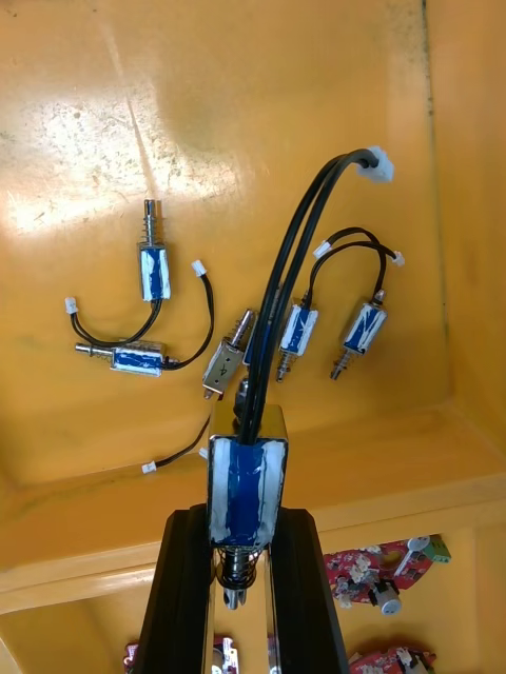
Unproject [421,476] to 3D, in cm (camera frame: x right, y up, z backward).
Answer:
(9.4, -7.9, -21.8)

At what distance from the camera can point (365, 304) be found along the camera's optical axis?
0.758 feet

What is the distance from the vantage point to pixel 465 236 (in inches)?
8.31

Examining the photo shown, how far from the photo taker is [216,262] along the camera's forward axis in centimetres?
23.6

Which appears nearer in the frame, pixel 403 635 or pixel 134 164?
pixel 134 164

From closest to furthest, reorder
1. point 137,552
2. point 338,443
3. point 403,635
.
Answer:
point 137,552 → point 338,443 → point 403,635

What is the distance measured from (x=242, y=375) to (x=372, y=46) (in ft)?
0.619

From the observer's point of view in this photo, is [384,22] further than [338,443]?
No

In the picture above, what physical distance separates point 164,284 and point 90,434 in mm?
119

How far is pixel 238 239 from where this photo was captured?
0.760ft

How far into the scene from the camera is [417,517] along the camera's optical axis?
216mm

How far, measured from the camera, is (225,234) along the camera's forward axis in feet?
0.756

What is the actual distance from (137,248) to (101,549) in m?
0.165

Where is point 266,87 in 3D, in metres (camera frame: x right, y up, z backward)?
(0.012, 0.121, -0.208)

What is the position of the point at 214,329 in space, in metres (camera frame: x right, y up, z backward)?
(-0.017, -0.001, -0.248)

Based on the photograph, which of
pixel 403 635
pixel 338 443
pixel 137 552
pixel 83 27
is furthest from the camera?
pixel 403 635

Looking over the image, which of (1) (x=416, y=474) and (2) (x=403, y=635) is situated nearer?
(1) (x=416, y=474)

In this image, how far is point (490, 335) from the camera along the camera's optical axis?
210mm

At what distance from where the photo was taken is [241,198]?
0.225 m

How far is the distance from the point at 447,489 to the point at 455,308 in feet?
0.326

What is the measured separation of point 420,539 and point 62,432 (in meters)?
0.245

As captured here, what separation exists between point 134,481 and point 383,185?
233 millimetres

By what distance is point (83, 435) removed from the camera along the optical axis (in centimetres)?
27.1
